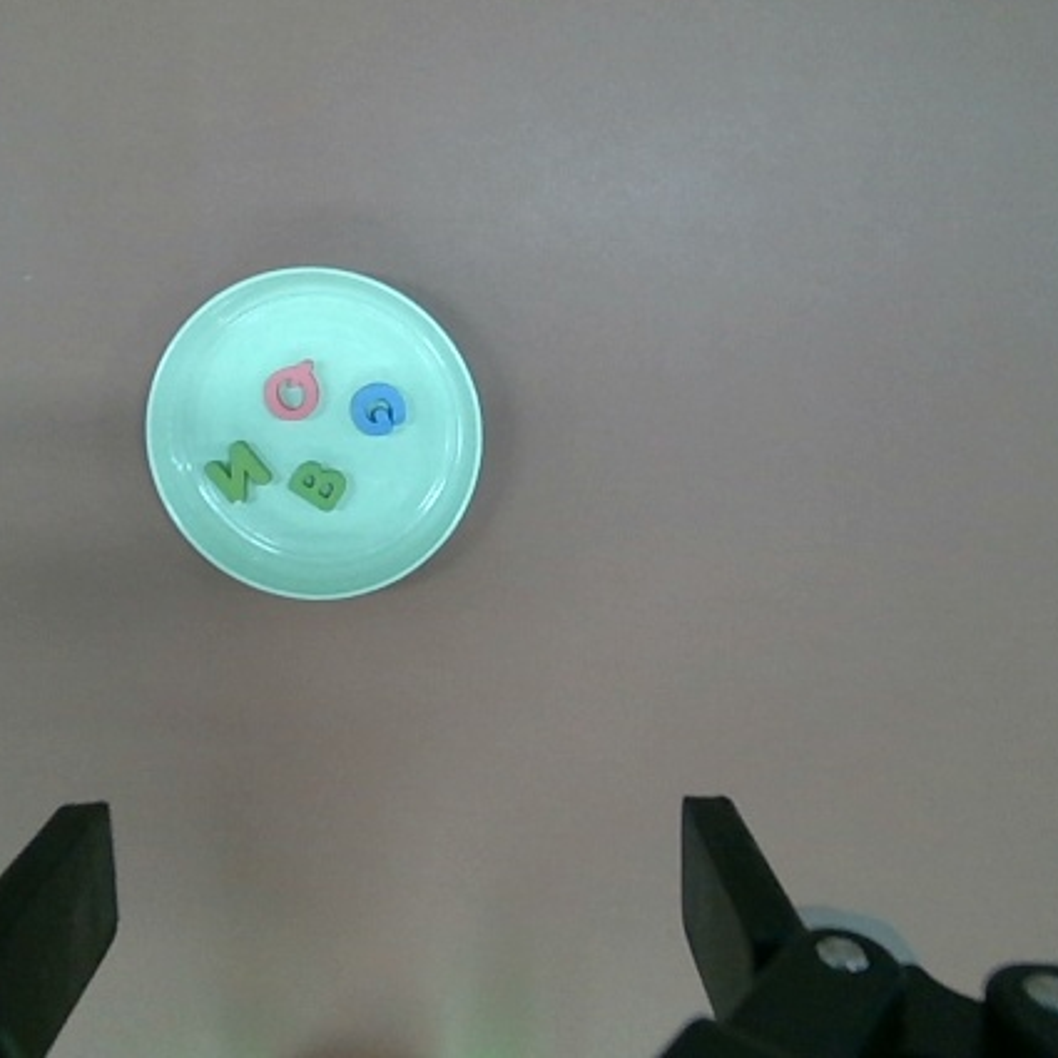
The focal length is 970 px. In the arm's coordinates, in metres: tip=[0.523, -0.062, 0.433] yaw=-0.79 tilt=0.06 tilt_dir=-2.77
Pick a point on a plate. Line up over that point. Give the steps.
Plate: at (314, 416)
Going straight down, the gripper lands at: (454, 440)
Gap right in the image ~ -0.085 m
Gap up in the image ~ 0.015 m
Image right, in the arm's axes = (cos(yaw), sin(yaw)) = (cos(-0.79), sin(-0.79)) = (0.704, -0.710)
Image up, in the arm's axes = (-sin(yaw), cos(yaw)) = (0.710, 0.704)
Move = gap right * image right + gap up * image up = -0.085 * (0.704, -0.710) + 0.015 * (0.710, 0.704) = (-0.049, 0.071) m
Goal = tip + move = (0.523, -0.062) + (-0.049, 0.071) = (0.474, 0.009) m
Distance to move = sqrt((-0.049)**2 + 0.071**2) = 0.086 m
Lined up before the move (within 0.02 m)? 0.086 >= 0.02, so no
